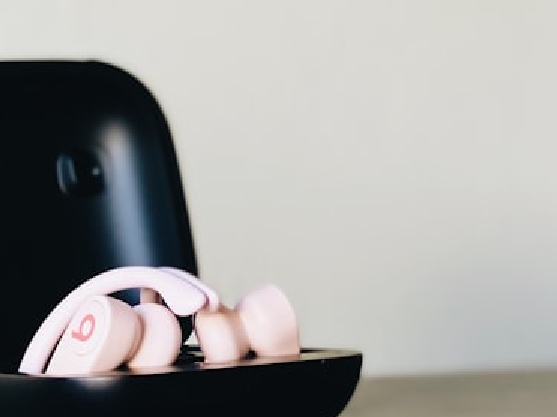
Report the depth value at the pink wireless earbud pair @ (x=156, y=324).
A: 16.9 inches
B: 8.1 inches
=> A
